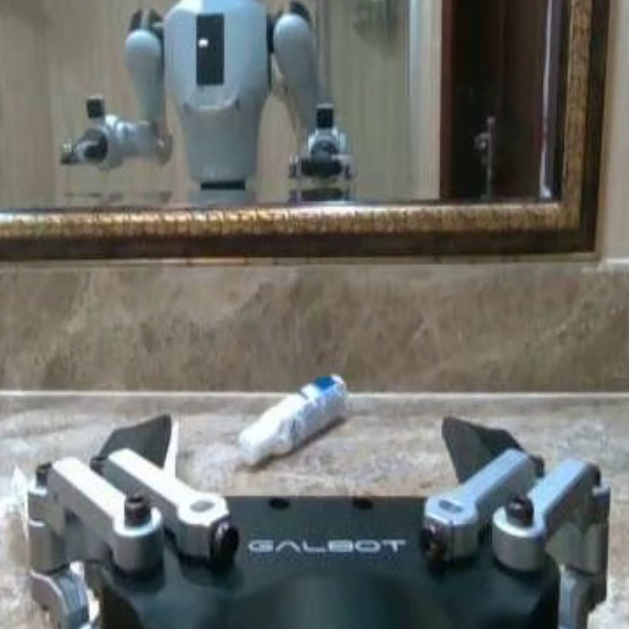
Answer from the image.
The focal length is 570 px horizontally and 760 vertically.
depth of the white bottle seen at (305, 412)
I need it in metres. 0.601 metres
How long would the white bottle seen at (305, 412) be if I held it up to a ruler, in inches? 5.3 inches
